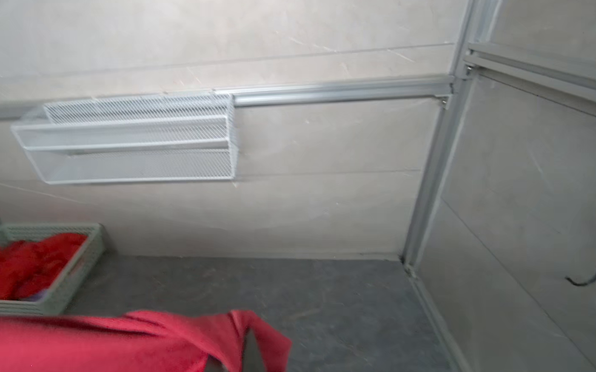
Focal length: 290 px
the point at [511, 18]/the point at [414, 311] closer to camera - the point at [511, 18]
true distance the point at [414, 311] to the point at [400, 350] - 0.10 m
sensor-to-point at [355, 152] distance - 0.66 m
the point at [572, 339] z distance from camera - 0.46 m
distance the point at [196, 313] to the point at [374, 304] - 0.40 m
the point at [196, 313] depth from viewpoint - 0.62 m
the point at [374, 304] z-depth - 0.69 m
